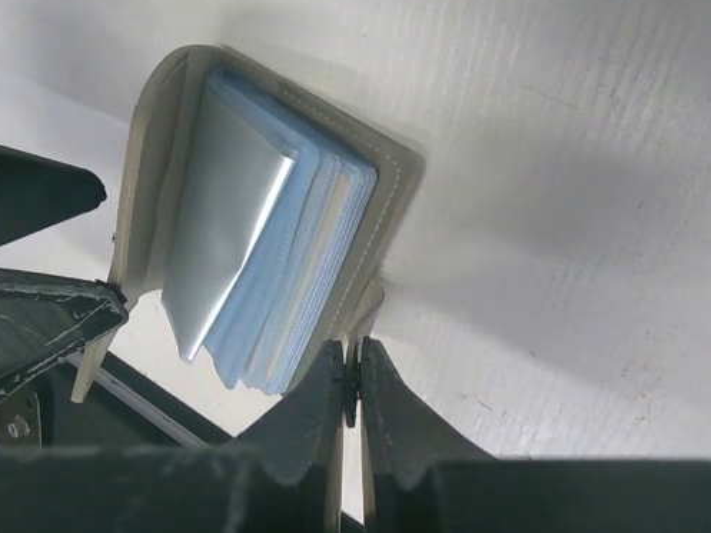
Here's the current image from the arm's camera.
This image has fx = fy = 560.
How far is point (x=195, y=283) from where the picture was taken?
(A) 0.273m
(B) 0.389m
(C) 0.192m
C
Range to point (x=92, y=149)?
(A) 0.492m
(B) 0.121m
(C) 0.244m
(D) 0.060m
C
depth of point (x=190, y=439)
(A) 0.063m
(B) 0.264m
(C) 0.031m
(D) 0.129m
B
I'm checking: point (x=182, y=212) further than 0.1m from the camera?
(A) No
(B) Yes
B
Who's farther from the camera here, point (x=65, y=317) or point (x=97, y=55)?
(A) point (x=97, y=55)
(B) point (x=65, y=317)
A
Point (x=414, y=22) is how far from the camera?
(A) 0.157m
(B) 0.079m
A
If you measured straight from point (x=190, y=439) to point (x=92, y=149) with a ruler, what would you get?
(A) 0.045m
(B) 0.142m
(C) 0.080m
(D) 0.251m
B
